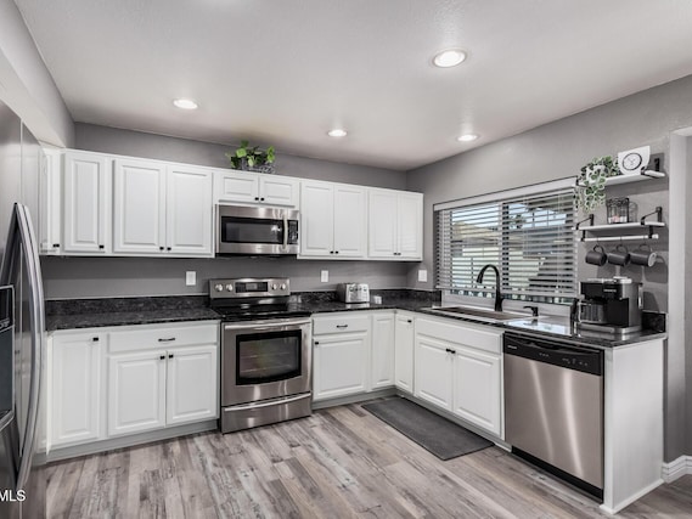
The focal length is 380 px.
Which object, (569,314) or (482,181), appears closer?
(569,314)

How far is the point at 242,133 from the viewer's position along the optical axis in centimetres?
335

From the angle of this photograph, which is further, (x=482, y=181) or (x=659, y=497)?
(x=482, y=181)

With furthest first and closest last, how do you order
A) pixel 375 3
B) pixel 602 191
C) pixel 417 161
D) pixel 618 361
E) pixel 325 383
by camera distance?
pixel 417 161
pixel 325 383
pixel 602 191
pixel 618 361
pixel 375 3

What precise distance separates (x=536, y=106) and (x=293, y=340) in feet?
8.67

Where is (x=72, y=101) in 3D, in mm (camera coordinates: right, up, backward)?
(-1973, 1139, -2626)

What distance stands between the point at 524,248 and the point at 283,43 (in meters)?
2.63

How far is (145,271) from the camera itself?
3261 millimetres

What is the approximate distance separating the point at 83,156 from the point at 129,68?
3.03ft

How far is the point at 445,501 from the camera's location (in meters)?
2.20

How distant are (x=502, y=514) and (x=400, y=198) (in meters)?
3.06

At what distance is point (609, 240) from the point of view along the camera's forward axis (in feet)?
8.93

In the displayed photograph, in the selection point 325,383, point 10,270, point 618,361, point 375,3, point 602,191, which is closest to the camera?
point 10,270

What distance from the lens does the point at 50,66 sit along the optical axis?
2.15 metres

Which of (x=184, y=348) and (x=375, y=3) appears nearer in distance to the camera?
(x=375, y=3)

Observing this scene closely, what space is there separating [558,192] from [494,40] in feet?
5.32

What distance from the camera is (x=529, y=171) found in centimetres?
332

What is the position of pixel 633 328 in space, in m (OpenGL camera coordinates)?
(1.78, -0.43, -2.44)

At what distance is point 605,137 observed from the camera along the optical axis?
2.79m

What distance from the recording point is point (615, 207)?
2.65m

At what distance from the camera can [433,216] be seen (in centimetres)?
441

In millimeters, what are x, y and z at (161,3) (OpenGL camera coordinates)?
(-839, 1162, -1670)

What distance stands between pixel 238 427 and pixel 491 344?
2064 millimetres
